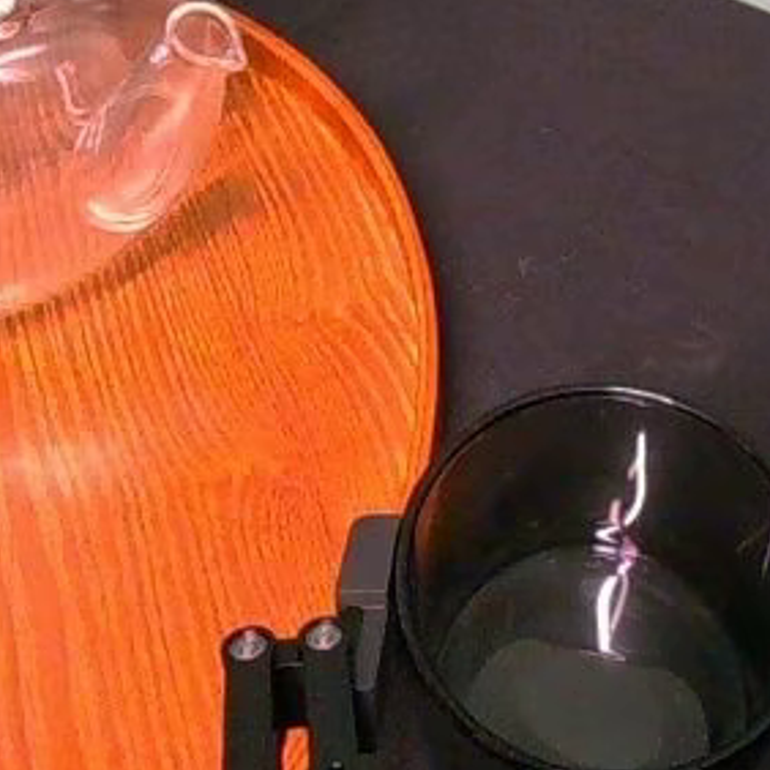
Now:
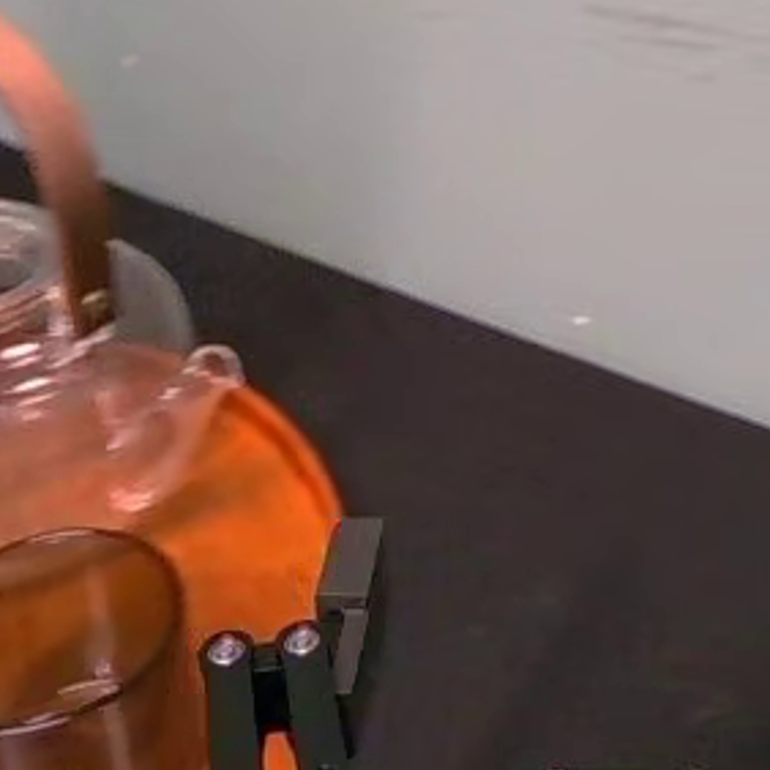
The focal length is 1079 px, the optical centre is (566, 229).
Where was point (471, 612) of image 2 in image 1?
[596, 372]
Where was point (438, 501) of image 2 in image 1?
[552, 206]
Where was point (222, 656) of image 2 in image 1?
on the gripper
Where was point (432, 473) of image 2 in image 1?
[544, 165]
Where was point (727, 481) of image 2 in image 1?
out of view
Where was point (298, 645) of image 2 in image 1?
on the gripper
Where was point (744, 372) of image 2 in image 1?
out of view
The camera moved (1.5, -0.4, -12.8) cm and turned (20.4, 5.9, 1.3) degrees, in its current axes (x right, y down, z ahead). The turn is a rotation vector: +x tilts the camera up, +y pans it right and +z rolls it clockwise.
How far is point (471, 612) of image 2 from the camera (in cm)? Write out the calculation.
Match in image 1: (596, 372)
Lens distortion: small
Corrected for the turn = (596, 372) rotated by (-20.4, -5.9, -1.3) degrees = (489, 803)
Disparity in y = 803 - 612 = 191 px
Pixels from centre = 803 - 229 = 574 px
Depth = (focal length · move down - pixels from centre · move ahead) / disparity = (1079 · (-0.4) - 574 · (-12.8)) / 191 = (-431.6 - (-7347.2)) / 191 = 6915.6 / 191 = 36.2 cm
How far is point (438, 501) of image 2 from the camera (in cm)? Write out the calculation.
Match in image 1: (552, 206)
Lens distortion: small
Corrected for the turn = (552, 206) rotated by (-20.4, -5.9, -1.3) degrees = (439, 608)
Disparity in y = 608 - 501 = 107 px
Pixels from centre = 608 - 229 = 379 px
Depth = (focal length · move down - pixels from centre · move ahead) / disparity = (1079 · (-0.4) - 379 · (-12.8)) / 107 = (-431.6 - (-4851.2)) / 107 = 4419.6 / 107 = 41.3 cm
